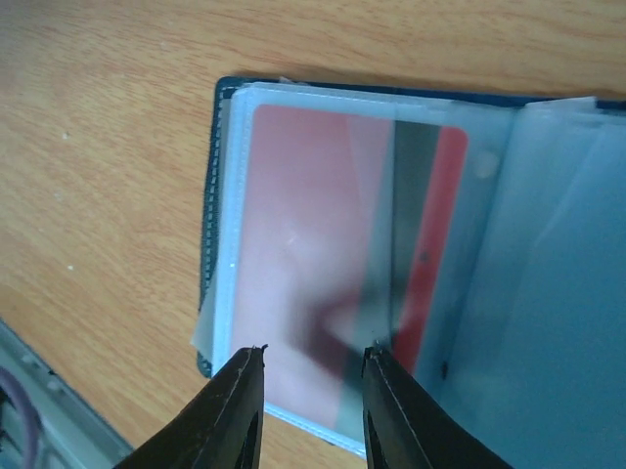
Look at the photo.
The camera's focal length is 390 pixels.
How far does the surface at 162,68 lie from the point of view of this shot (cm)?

Looks like 13.3 centimetres.

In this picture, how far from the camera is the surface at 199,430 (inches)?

It's 2.3 inches away.

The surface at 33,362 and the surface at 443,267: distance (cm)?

I'd say 26.5 centimetres.

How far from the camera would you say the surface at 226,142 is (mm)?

The camera is 111 millimetres from the surface at 226,142.

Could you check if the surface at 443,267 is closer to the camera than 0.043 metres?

no

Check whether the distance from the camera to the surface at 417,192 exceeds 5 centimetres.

yes

